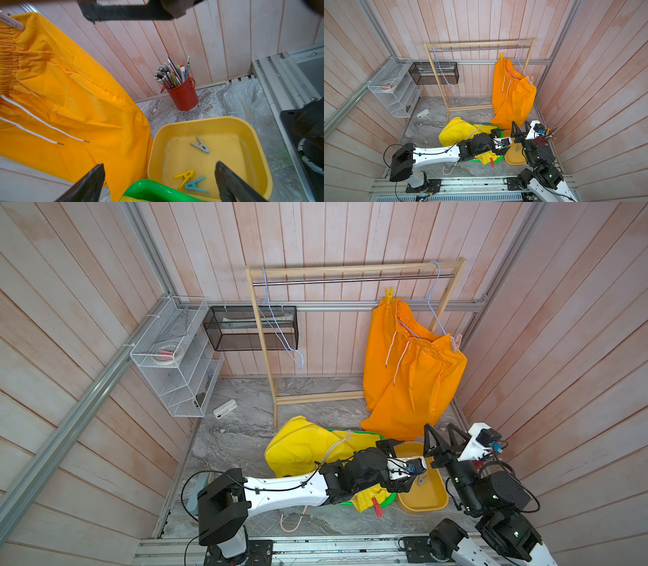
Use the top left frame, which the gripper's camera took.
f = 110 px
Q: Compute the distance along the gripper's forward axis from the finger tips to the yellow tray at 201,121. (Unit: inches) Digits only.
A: 7
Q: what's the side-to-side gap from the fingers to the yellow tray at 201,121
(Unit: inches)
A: right 4
